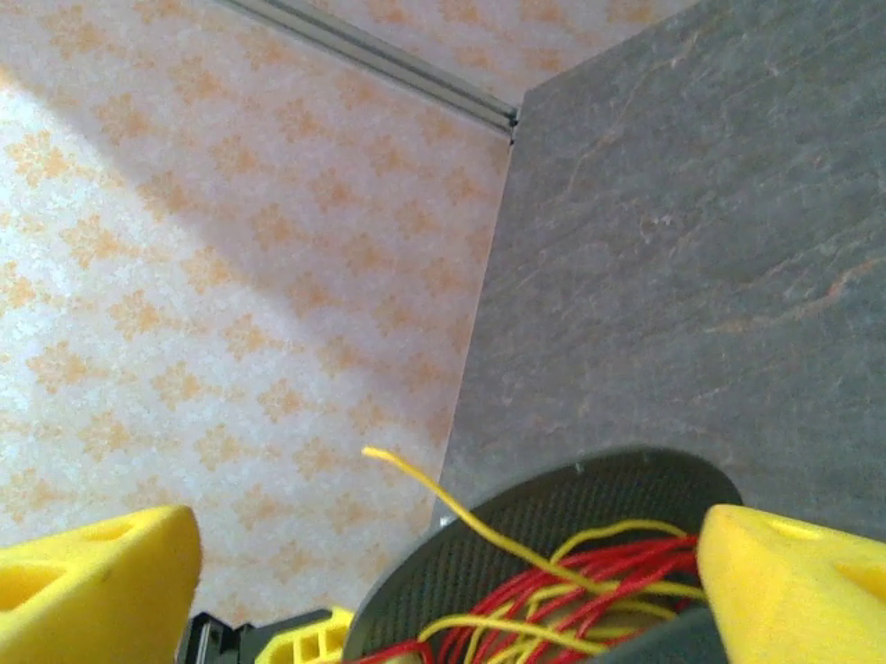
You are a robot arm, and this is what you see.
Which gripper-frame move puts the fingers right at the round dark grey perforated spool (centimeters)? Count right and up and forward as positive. (+0, -10, +7)
